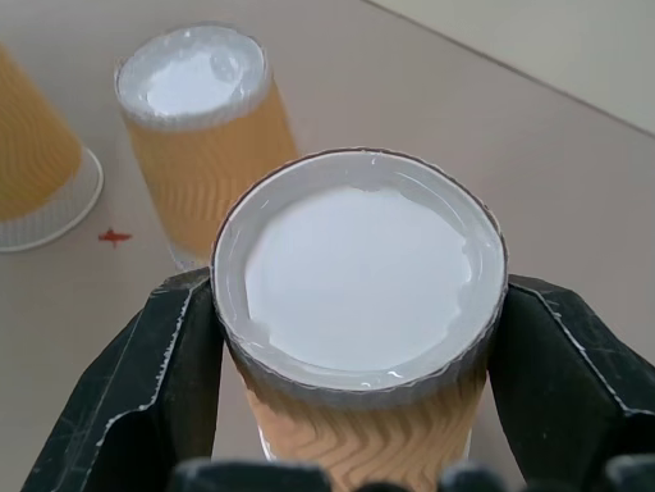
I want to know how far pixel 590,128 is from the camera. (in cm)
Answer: 27.0
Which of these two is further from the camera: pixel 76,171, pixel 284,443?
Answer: pixel 76,171
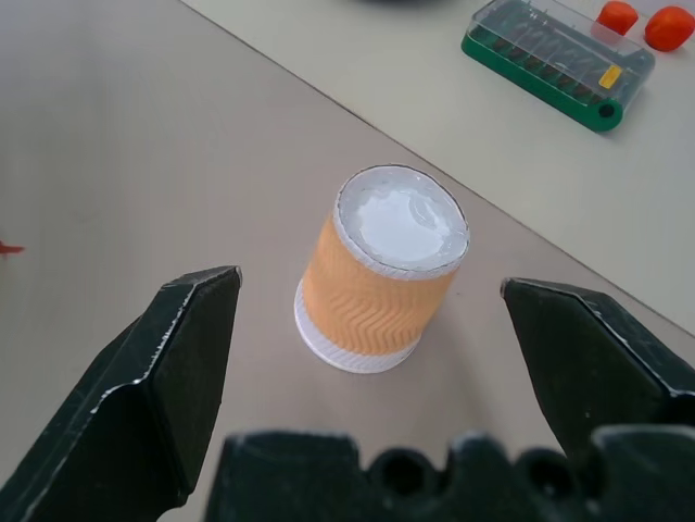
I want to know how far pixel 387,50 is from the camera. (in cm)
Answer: 39.0
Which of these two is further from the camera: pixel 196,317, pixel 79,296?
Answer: pixel 79,296
